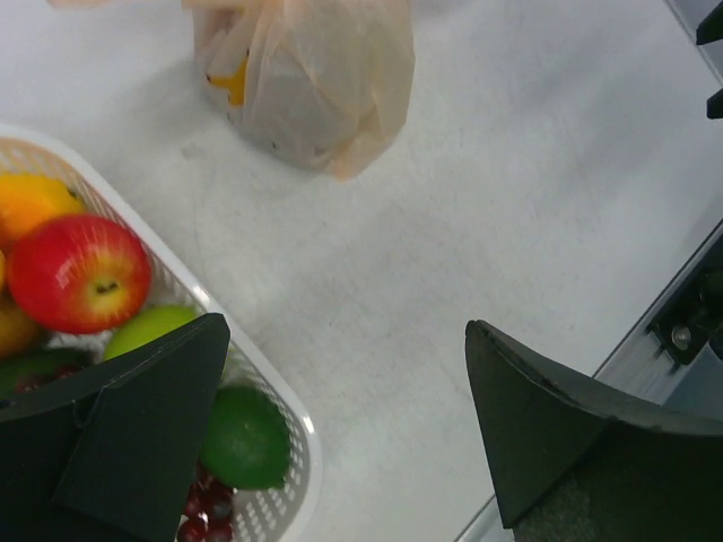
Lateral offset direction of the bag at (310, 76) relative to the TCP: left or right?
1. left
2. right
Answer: 1. left
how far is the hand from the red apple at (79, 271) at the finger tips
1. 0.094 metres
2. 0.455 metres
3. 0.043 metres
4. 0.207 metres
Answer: 4. 0.207 metres
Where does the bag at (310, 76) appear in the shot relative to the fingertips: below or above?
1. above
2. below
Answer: 1. above
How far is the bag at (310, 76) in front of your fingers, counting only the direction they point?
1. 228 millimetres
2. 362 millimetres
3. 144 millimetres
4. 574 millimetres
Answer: 1. 228 millimetres
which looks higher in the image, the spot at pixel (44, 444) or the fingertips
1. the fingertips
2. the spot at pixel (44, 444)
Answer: 1. the fingertips
